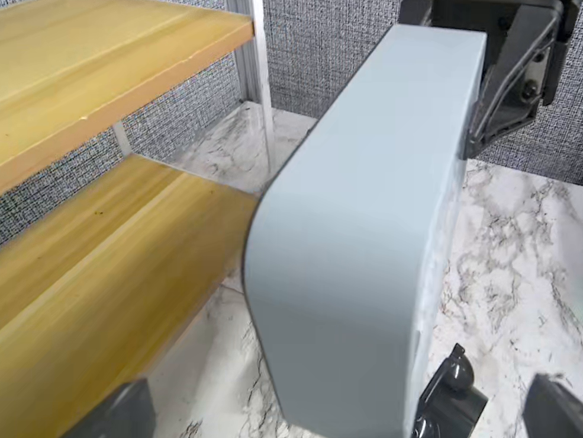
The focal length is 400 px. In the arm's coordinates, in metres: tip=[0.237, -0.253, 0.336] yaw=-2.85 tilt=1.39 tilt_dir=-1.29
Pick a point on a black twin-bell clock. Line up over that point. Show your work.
Black twin-bell clock: at (440, 422)
Where the gripper would land: below the image
Gap right in the image: about 0.084 m
Gap up in the image: about 0.089 m
Image right, in the arm's axes = (cos(yaw), sin(yaw)) = (cos(-2.85), sin(-2.85)) = (-0.958, -0.287)
Image up, in the arm's axes = (-sin(yaw), cos(yaw)) = (0.287, -0.958)
Move = gap right * image right + gap up * image up = 0.084 * (-0.958, -0.287) + 0.089 * (0.287, -0.958) = (-0.055, -0.109) m
New position = tip + move = (0.237, -0.253) + (-0.055, -0.109) = (0.182, -0.362) m
Length of the move = sqrt((-0.055)^2 + (-0.109)^2) = 0.122 m
Lined up before the move (within 0.02 m)? 0.122 >= 0.02, so no
